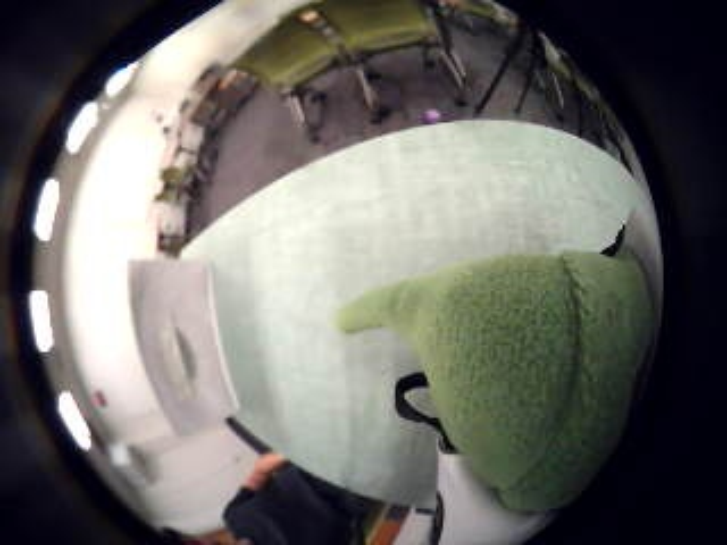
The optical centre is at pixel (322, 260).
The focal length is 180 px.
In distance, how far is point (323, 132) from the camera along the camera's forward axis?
109.7 centimetres

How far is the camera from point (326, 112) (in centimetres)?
109.3

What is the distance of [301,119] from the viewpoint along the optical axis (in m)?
1.063
